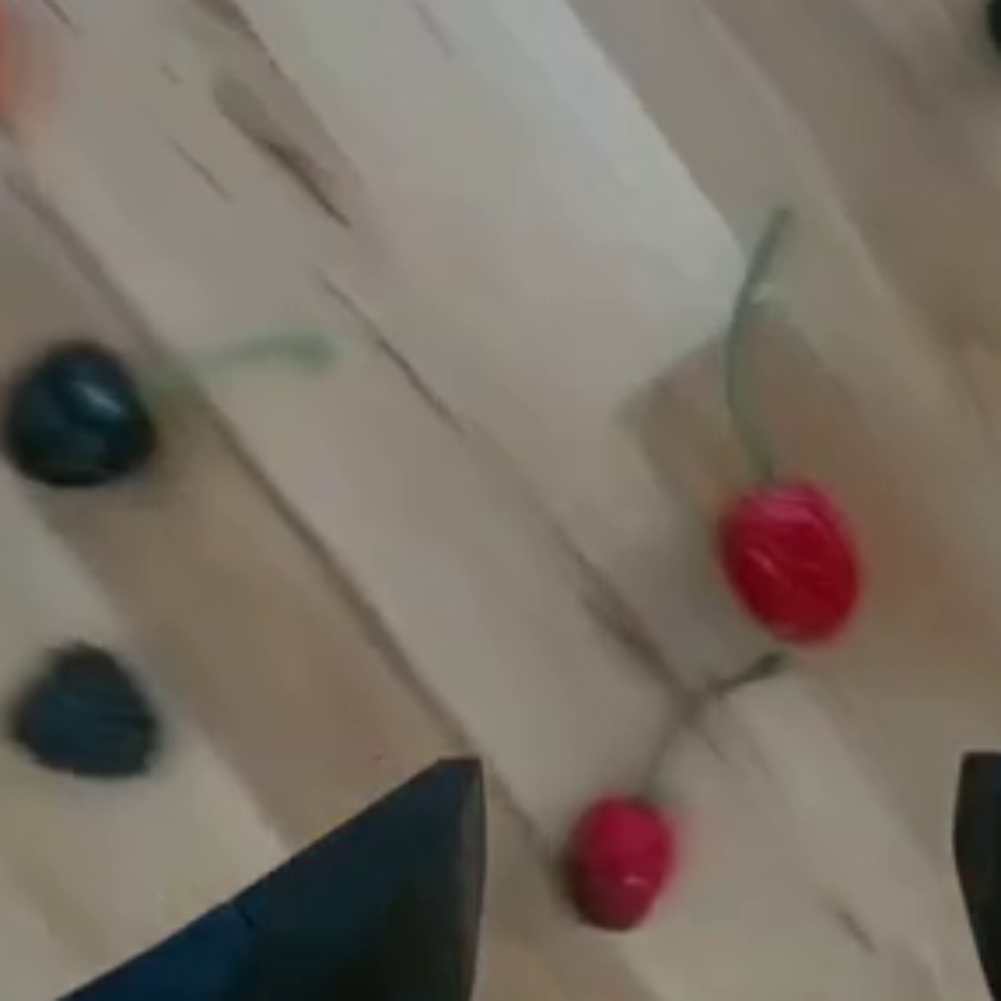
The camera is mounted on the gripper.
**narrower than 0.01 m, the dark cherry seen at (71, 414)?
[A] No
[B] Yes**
[A] No

